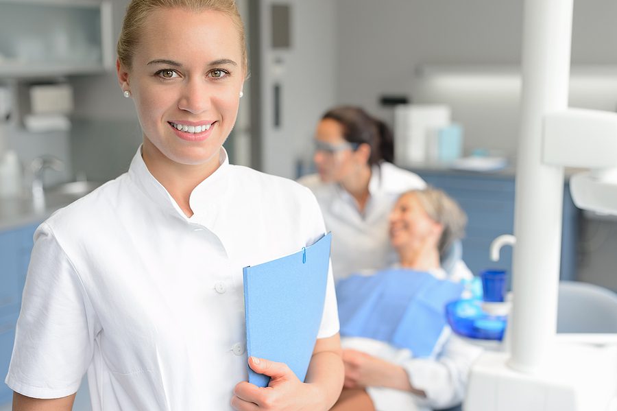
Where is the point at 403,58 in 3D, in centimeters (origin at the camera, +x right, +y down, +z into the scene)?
(73, -113, 590)

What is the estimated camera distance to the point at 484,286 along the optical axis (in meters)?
2.29

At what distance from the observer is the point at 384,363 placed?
2.28 meters

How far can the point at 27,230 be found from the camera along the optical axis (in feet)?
12.1

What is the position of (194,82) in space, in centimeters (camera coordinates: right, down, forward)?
(-14, -15, 97)

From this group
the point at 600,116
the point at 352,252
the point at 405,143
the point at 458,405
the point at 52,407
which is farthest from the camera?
the point at 405,143

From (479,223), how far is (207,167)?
4.17m

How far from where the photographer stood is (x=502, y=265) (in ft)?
16.3

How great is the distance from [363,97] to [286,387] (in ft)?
17.1

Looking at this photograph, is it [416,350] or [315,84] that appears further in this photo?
[315,84]

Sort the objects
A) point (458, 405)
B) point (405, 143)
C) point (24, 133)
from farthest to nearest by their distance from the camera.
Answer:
point (405, 143)
point (24, 133)
point (458, 405)

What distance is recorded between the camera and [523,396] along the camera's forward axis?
78 centimetres

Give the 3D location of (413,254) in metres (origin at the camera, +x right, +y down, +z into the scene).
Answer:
(0.41, 0.19, 3.01)

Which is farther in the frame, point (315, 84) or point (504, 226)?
point (315, 84)

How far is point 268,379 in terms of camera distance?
40.8 inches

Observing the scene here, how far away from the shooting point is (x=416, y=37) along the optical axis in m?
5.82

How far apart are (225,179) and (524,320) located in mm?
499

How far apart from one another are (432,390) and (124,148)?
3.01 meters

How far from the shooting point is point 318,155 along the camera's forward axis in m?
3.64

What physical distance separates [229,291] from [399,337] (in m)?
1.49

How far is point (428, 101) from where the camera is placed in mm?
5883

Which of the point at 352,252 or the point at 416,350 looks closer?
the point at 416,350

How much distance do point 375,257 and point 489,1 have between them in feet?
9.55
